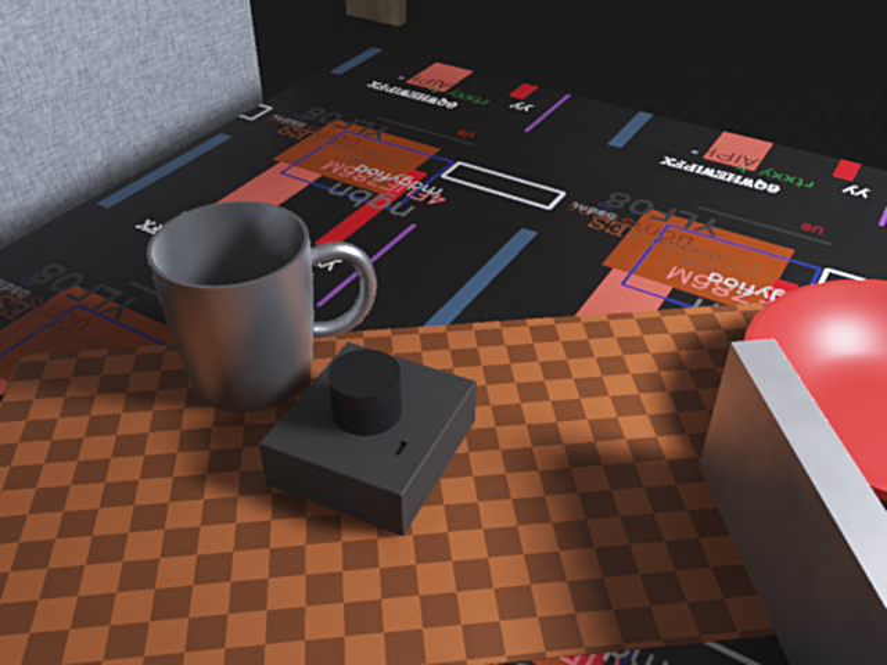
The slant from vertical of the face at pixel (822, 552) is 0°.
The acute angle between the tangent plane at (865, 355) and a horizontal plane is 29°.
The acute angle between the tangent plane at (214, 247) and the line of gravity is 2°.
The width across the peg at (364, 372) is 36 mm.
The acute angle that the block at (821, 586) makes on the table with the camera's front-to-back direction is 7°.
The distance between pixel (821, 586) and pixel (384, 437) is 209 mm.
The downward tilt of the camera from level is 39°.
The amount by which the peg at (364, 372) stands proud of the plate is 27 mm.
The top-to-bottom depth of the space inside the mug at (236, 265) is 88 mm.
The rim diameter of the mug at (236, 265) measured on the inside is 80 mm.
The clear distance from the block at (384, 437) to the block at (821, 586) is 123 mm.
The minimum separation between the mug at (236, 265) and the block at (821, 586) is 199 mm.
